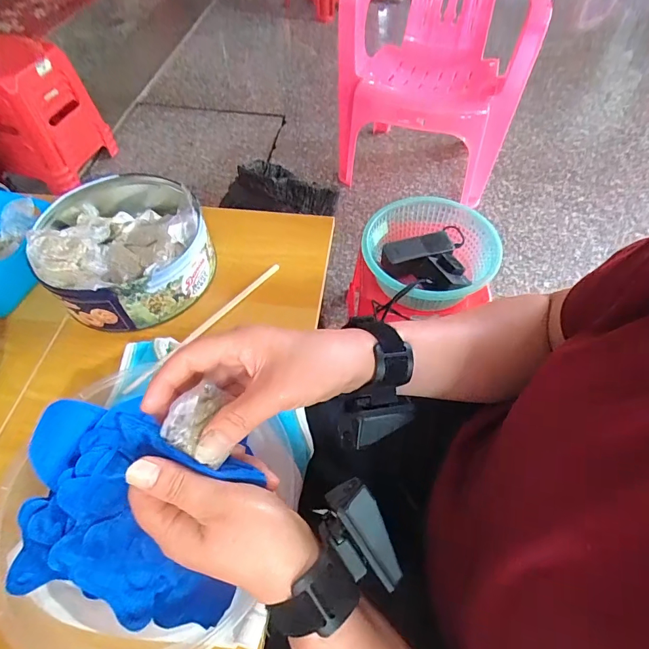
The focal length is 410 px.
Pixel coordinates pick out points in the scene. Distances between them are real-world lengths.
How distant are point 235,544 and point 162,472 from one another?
0.06 metres

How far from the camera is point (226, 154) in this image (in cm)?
137.2

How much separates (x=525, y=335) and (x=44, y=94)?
133.9 cm

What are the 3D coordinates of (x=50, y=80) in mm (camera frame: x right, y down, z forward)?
(-728, -648, 1099)

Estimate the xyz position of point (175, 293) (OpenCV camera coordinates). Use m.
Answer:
(-0.165, -0.034, 0.458)

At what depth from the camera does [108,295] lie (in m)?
0.42

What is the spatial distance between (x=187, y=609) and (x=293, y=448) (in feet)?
0.47

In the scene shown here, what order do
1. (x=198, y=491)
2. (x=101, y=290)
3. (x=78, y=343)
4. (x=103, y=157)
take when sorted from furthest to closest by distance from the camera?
1. (x=103, y=157)
2. (x=78, y=343)
3. (x=101, y=290)
4. (x=198, y=491)

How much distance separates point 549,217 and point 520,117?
0.46 meters

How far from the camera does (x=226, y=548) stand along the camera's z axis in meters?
0.24

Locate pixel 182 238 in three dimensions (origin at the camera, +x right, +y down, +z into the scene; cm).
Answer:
(-15.7, -9.5, 45.7)

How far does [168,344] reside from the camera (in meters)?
0.45

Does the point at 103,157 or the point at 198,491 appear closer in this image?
the point at 198,491

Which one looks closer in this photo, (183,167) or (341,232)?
(341,232)

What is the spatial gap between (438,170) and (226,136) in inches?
28.68

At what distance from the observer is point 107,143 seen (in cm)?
131.7

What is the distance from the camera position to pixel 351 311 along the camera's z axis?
3.479 feet

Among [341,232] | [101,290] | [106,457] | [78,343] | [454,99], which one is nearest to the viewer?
[106,457]

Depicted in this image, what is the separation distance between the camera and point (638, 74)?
5.334 feet

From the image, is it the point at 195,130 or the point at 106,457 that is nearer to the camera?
the point at 106,457

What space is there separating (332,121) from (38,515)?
4.806 ft

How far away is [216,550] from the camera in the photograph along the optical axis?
0.778 ft

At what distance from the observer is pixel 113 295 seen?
0.42 meters
